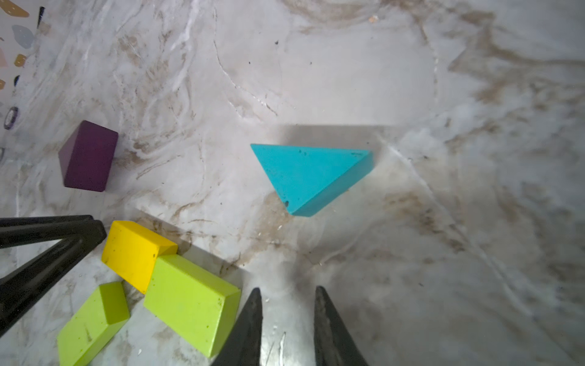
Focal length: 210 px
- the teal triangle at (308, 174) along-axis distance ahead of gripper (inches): 0.7
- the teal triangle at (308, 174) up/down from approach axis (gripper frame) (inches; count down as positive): -2.0
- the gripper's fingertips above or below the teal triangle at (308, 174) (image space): below
